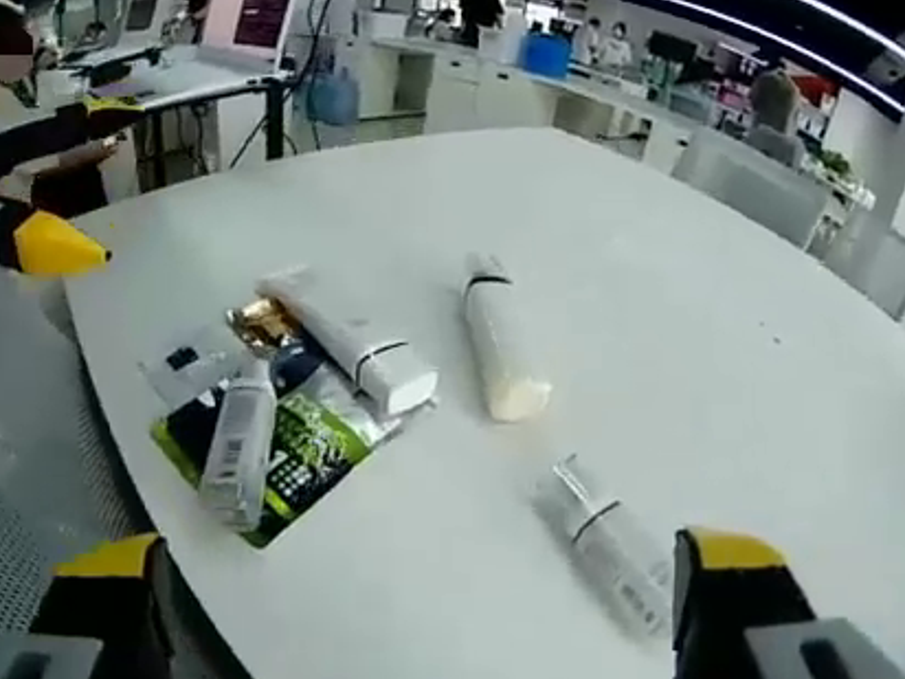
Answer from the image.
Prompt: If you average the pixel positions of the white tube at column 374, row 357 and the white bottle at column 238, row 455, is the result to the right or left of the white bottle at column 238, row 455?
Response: right

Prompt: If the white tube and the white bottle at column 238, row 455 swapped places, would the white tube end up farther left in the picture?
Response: yes

